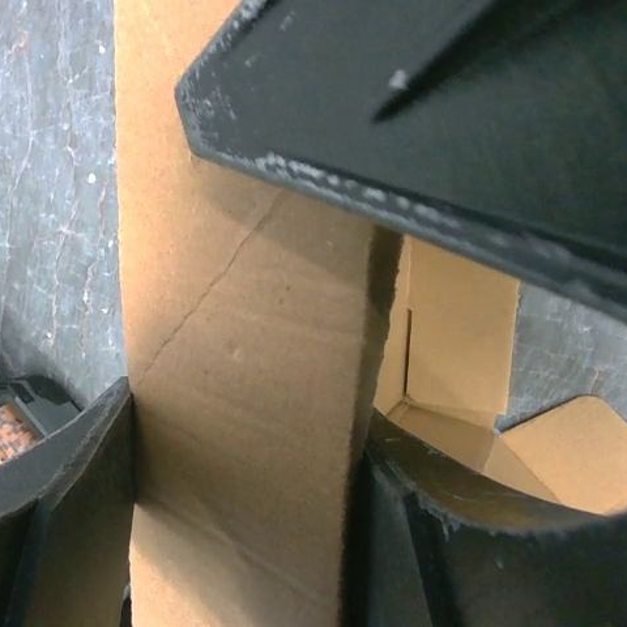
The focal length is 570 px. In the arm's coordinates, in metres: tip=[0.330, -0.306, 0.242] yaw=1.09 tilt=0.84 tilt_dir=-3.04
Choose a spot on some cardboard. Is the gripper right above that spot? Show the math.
Cardboard: at (257, 271)
Spot straight below the gripper: (433, 276)
Offset right in the picture ~ 0.025 m, after correcting for the viewing angle (in raw pixels, the point is left of the landing spot)
Offset up in the picture ~ 0.036 m
Picture right, in the arm's axes = (cos(yaw), sin(yaw)) = (cos(1.09), sin(1.09)) = (0.462, 0.887)
Picture up, in the arm's axes = (-sin(yaw), cos(yaw)) = (-0.887, 0.462)
Move = offset right * picture right + offset up * picture up = 0.025 * (0.462, 0.887) + 0.036 * (-0.887, 0.462) = (-0.020, 0.039) m
Goal = tip + move = (0.330, -0.306) + (-0.020, 0.039) = (0.310, -0.267) m
Distance to move = sqrt((-0.020)**2 + 0.039**2) = 0.044 m
Lined up (within 0.02 m)? 0.044 >= 0.02, so no
